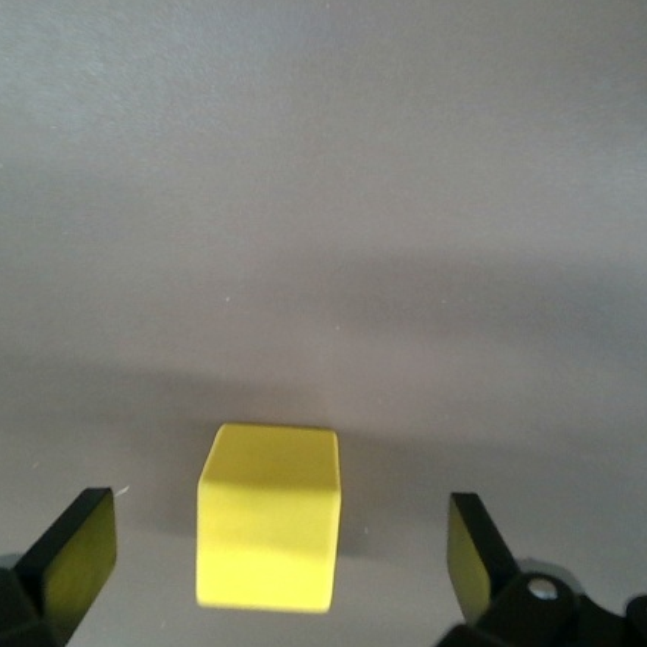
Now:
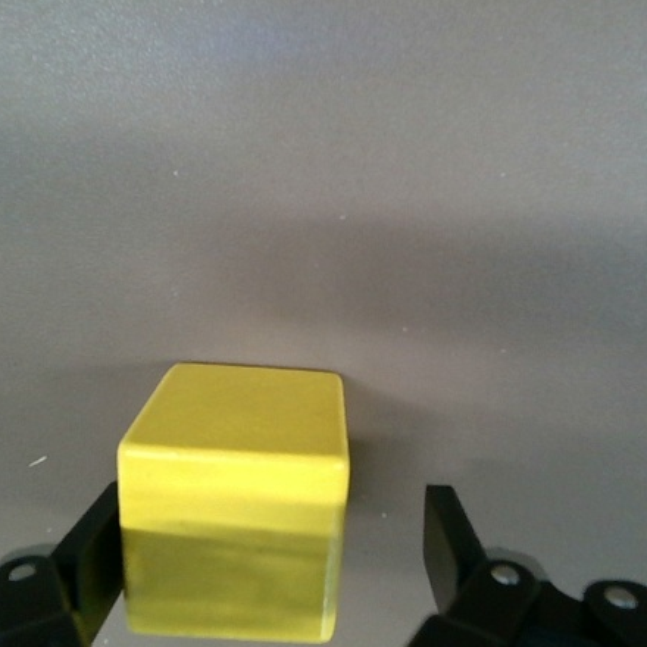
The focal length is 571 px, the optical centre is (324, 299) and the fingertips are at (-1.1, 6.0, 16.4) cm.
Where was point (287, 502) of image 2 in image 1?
[301, 520]
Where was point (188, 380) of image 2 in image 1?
[235, 434]
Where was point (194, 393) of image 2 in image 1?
[240, 445]
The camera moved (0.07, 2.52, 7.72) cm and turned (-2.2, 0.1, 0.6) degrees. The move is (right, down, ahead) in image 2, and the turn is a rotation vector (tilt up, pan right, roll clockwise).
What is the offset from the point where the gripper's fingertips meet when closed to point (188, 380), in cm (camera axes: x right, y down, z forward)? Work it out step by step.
Match in image 1: (235, 434)
Lens distortion: small
With the camera's turn undone = (235, 434) rotated by (2.2, -0.1, -0.6) degrees = (236, 412)
Disparity in x = 236 - 188 = 48 px
Pixels from centre = 236 - 324 = -88 px
Depth = (focal length * move right - pixels from centre * move ahead) / disparity = (571 * 0.07 - (-88) * 7.72) / 48 = (39.97 - (-679.36)) / 48 = 719.33 / 48 = 15.0 cm
Right of the camera = (x - centre x) * depth / focal length = (188 - 324) * 15.0 / 571 = -3.6 cm
Down from the camera = (y - centre y) * depth / focal length = (380 - 299) * 15.0 / 571 = 2.1 cm
Offset = (right, down, depth) - fingertips = (-3.6, 2.1, 15.0) - (-1.1, 6.0, 16.4) = (-2.5, -3.9, -1.4) cm
Would closing now pinch that exact spot? no
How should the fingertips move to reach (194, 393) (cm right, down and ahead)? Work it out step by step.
Match in image 1: (240, 445)
Lens distortion: small
With the camera's turn undone = (240, 445) rotated by (2.2, -0.1, -0.6) degrees = (241, 423)
Disparity in x = 241 - 194 = 47 px
Pixels from centre = 241 - 324 = -83 px
Depth = (focal length * move right - pixels from centre * move ahead) / disparity = (571 * 0.07 - (-83) * 7.72) / 47 = (39.97 - (-640.76)) / 47 = 680.73 / 47 = 14.5 cm
Right of the camera = (x - centre x) * depth / focal length = (194 - 324) * 14.5 / 571 = -3.3 cm
Down from the camera = (y - centre y) * depth / focal length = (393 - 299) * 14.5 / 571 = 2.4 cm
Offset = (right, down, depth) - fingertips = (-3.3, 2.4, 14.5) - (-1.1, 6.0, 16.4) = (-2.2, -3.6, -1.9) cm
Would closing now pinch that exact spot? no
